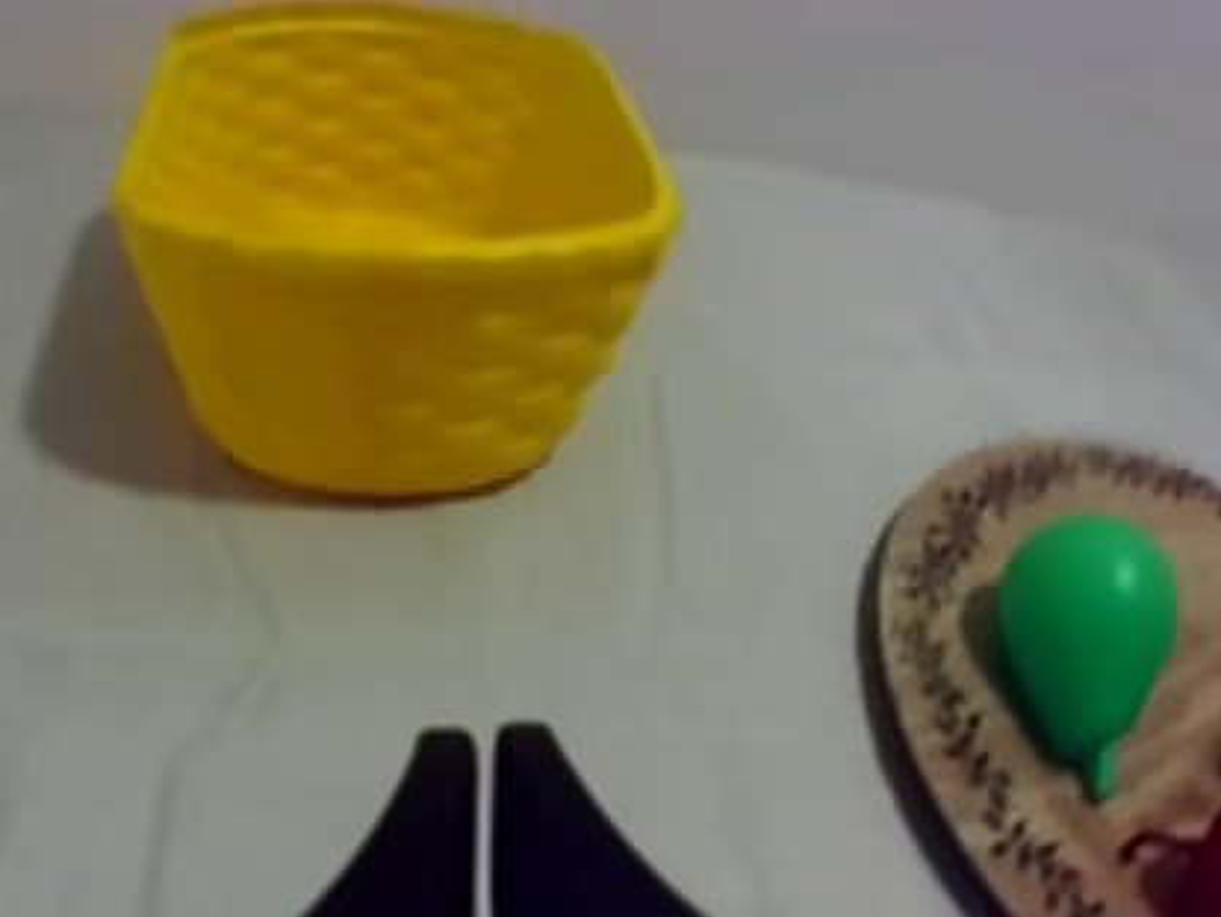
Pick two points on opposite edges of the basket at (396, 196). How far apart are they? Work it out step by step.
Actual span ≈ 17.6 cm
Opposite edges: (128, 250), (662, 250)
Apparent span = 662 - 128 = 534 px
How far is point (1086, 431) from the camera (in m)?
0.527
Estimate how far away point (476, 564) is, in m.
0.411
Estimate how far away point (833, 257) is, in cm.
62.2
